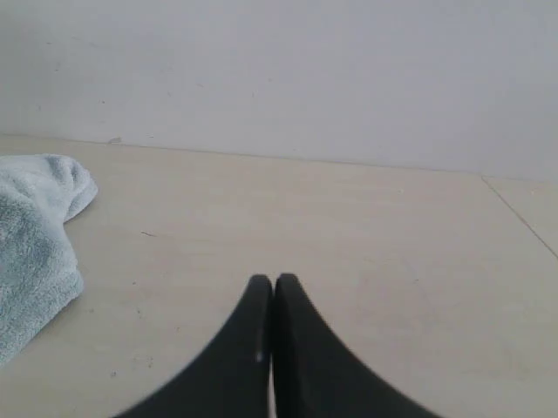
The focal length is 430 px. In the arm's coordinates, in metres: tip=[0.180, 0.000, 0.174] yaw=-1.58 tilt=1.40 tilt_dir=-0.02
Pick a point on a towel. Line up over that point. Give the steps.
Towel: pixel (34, 243)
Spot straight below the gripper: below the picture
Offset right in the picture ≈ -0.202 m
Offset up in the picture ≈ 0.222 m
Picture right, in the arm's axes = (cos(yaw), sin(yaw)) = (cos(-1.58), sin(-1.58)) = (-0.009, -1.000)
Picture up, in the arm's axes = (-sin(yaw), cos(yaw)) = (1.000, -0.009)
Move = offset right × picture right + offset up × picture up = -0.202 × (-0.009, -1.000) + 0.222 × (1.000, -0.009) = (0.224, 0.200) m
Target = tip + move = (0.180, 0.000) + (0.224, 0.200) = (0.404, 0.200) m
Length of the move = √(0.224² + 0.200²) = 0.300 m
Lined up before moving (within 0.02 m)? 0.300 ≥ 0.02, so no
